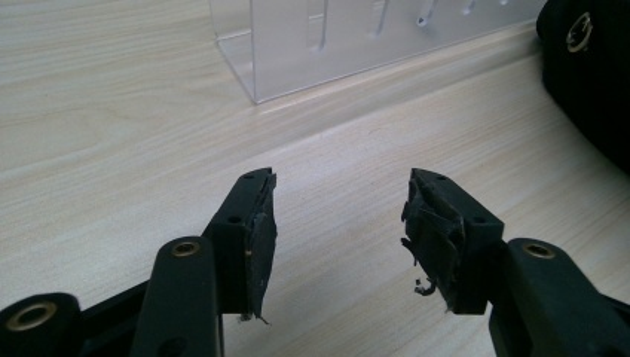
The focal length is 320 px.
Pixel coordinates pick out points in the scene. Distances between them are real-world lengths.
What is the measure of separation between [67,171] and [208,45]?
119 mm

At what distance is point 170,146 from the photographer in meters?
0.17

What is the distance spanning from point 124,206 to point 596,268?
239 millimetres

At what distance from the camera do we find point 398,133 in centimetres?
19.8

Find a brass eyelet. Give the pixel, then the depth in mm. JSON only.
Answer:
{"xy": [580, 30], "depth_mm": 205}

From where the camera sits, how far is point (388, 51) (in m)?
0.22

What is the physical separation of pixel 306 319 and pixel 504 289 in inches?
3.45

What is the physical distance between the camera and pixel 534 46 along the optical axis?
0.27 m

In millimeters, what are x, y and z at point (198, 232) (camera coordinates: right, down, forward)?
(-55, 25, 151)

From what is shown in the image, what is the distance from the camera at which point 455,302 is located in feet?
0.26

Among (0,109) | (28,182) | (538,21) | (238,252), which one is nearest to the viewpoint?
(238,252)

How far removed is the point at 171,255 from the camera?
6.8cm

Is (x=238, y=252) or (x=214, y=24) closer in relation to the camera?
(x=238, y=252)

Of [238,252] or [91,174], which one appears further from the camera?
[91,174]

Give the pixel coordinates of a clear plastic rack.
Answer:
[357,36]

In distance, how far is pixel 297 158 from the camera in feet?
0.59

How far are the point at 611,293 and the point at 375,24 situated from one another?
18.6 centimetres

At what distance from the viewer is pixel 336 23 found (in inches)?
6.79

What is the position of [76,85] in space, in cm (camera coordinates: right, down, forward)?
(-14.1, -5.5, 18.9)
